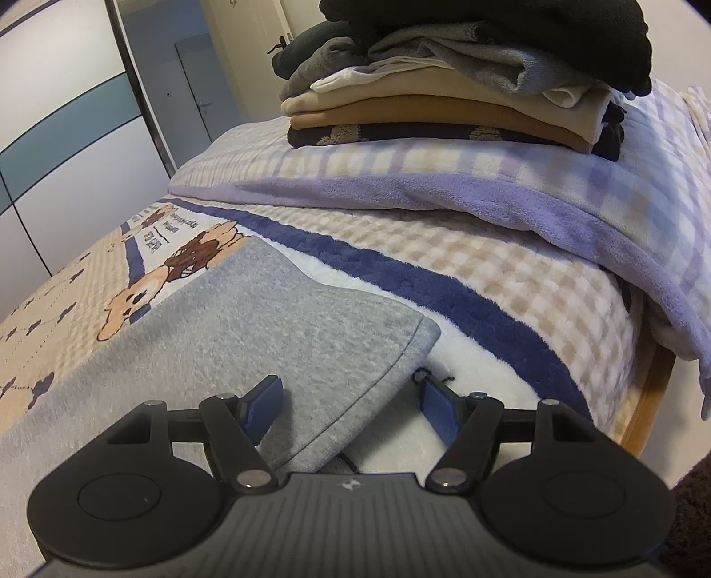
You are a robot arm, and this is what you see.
[request] The spot at pixel (329, 517) is how far from the spot at pixel (223, 249)? [mm]
[reply] 367 mm
[request] So how far is the spot at pixel (541, 134) from the spot at pixel (389, 397)? [mm]
[reply] 218 mm
[request] Which sits closer to the camera, the spot at pixel (164, 133) or the spot at pixel (389, 397), in this frame?
[reply] the spot at pixel (389, 397)
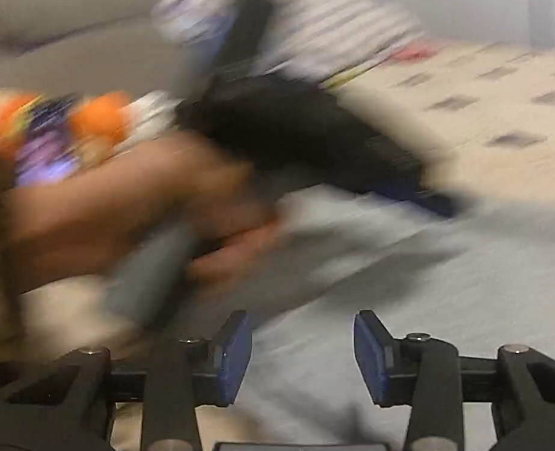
[request] The spot at pixel (441, 151) is how far from the spot at pixel (453, 429)? [mm]
[reply] 514 mm
[request] So how far is the spot at pixel (439, 12) from the spot at pixel (336, 430)? [mm]
[reply] 1850 mm
[request] Which sits closer to the camera, the spot at pixel (480, 126) or the spot at pixel (439, 12), in this frame?
[reply] the spot at pixel (480, 126)
